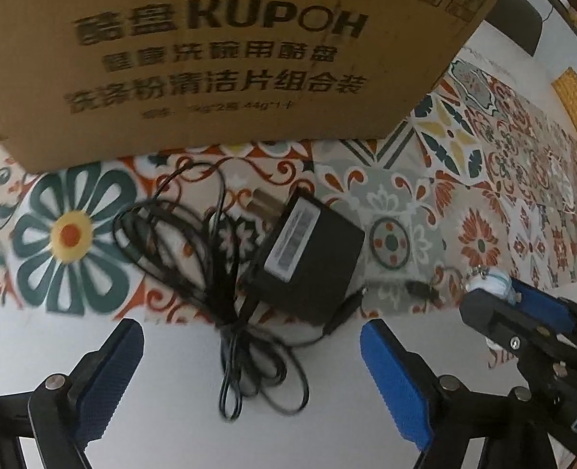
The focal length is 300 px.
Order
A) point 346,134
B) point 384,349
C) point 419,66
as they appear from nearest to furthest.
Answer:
point 384,349
point 419,66
point 346,134

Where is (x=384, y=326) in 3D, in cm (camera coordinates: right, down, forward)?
(3.6, 3.4, 10.2)

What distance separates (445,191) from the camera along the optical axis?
197 mm

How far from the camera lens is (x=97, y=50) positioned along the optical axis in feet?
0.24

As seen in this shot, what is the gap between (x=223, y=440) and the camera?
117 millimetres

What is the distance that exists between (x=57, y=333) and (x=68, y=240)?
5.1 centimetres

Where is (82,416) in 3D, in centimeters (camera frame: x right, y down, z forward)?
(-5.1, 4.7, 5.1)

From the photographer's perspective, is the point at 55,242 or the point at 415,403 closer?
the point at 415,403

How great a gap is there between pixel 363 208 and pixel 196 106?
0.11m

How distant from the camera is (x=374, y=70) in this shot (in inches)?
4.69

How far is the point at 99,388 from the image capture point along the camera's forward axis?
0.208 ft

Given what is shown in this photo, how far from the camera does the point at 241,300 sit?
12.5 centimetres

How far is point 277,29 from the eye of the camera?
0.09 m

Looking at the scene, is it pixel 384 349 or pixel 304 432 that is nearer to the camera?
pixel 384 349

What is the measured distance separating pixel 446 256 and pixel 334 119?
116 mm

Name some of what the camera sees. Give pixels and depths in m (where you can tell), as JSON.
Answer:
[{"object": "black power adapter", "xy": [310, 263], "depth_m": 0.122}, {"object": "tangled black cable", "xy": [226, 299]}, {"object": "cardboard box", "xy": [183, 31], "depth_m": 0.080}]

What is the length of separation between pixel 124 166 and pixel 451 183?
0.23m

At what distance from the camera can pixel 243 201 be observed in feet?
0.51
